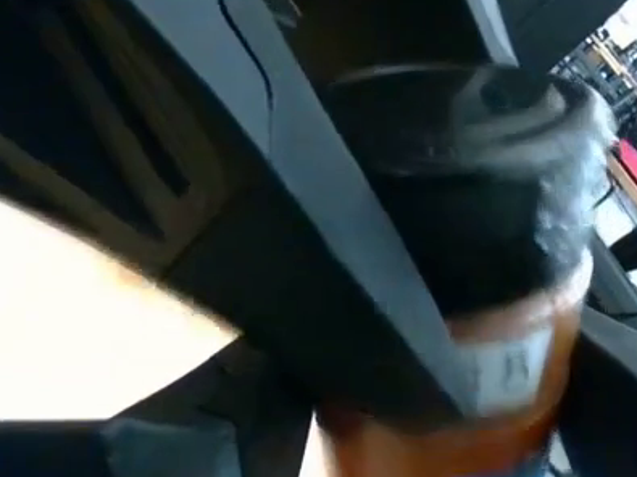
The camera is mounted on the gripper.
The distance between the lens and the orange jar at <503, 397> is 7.3 cm.
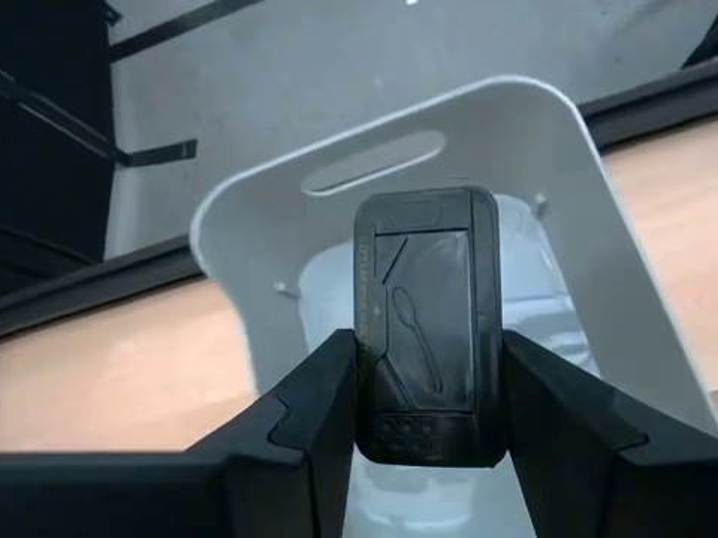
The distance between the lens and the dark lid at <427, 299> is 9.7 cm.
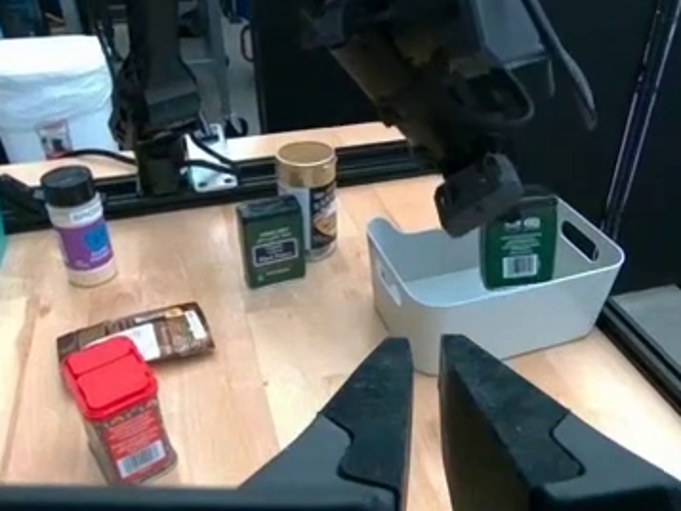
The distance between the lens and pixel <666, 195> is 170.6 cm.
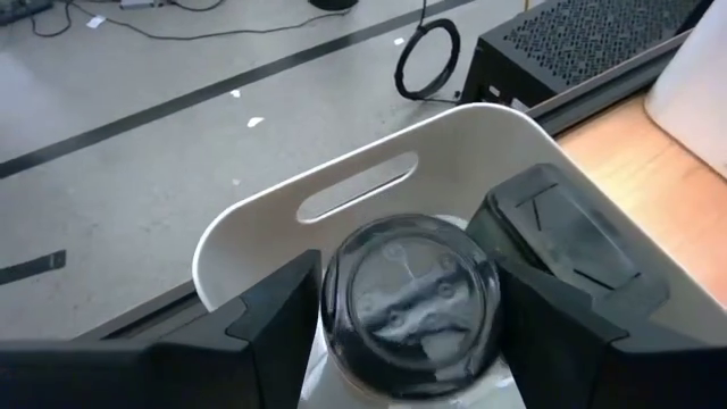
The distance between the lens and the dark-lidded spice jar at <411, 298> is 7.9 cm.
